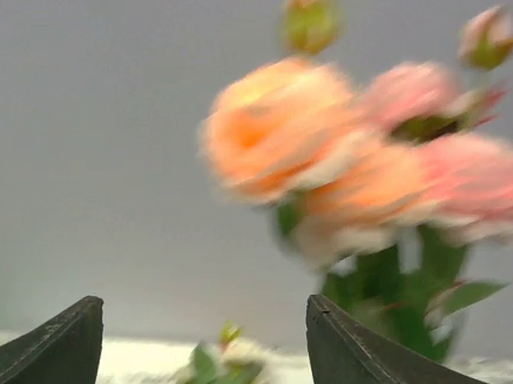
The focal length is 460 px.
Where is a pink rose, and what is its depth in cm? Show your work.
Pixel: (485, 182)
Edge pixels: (471, 132), (494, 238)
Span in the image = √((494 - 471)² + (238 - 132)²) = 108 px
Physical span ≈ 5.9 cm
Distance = focal length × physical span / span in the image = 460 × 5.9 / 108 = 25.1 cm
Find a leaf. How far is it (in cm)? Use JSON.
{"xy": [472, 291], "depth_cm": 25.9}
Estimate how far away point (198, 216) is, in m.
0.611
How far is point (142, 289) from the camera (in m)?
0.690
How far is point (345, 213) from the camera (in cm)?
21.0
